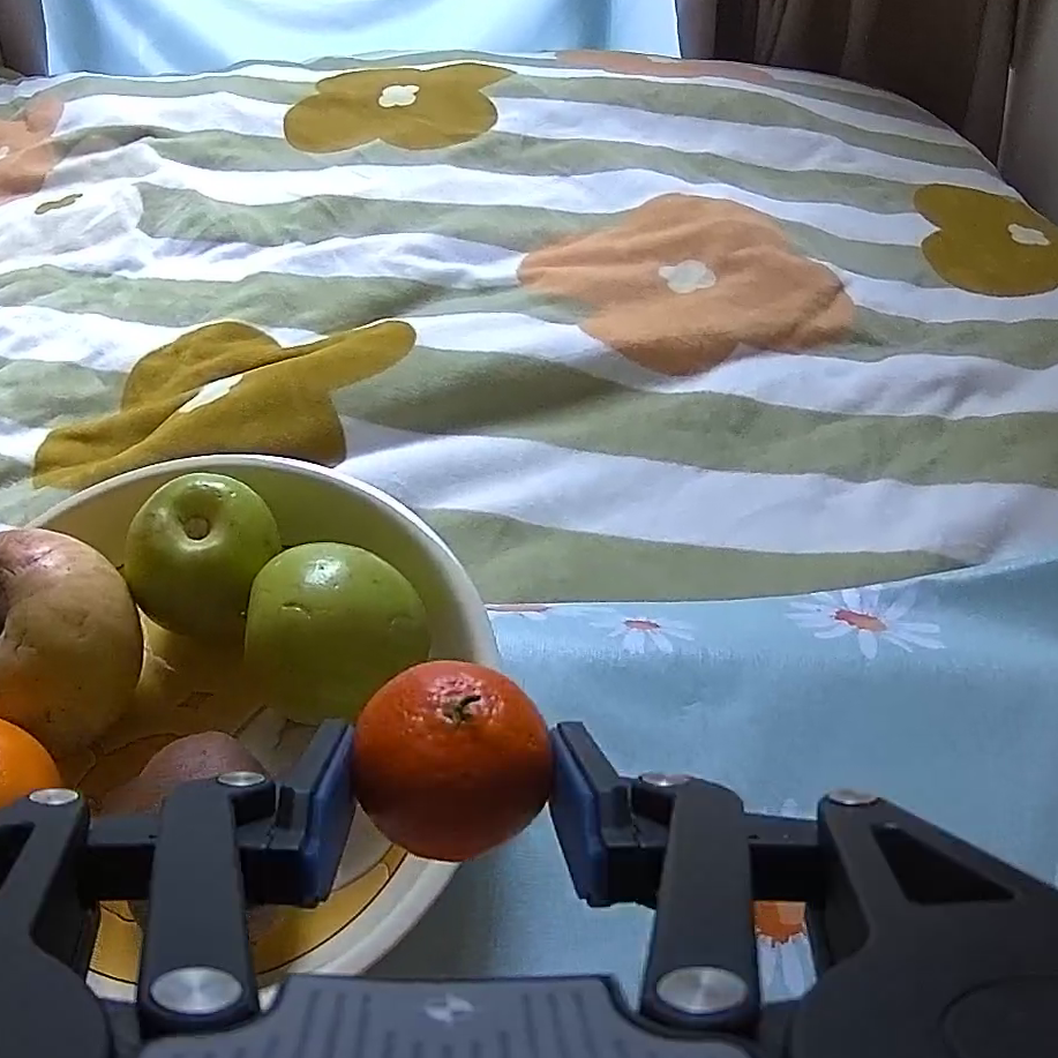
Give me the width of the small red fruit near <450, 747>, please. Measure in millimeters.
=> 30 millimeters
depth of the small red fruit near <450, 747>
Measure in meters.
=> 0.122 meters
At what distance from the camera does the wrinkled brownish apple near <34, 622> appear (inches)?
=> 8.8 inches
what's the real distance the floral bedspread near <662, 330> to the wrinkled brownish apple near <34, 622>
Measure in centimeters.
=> 54.0 centimeters
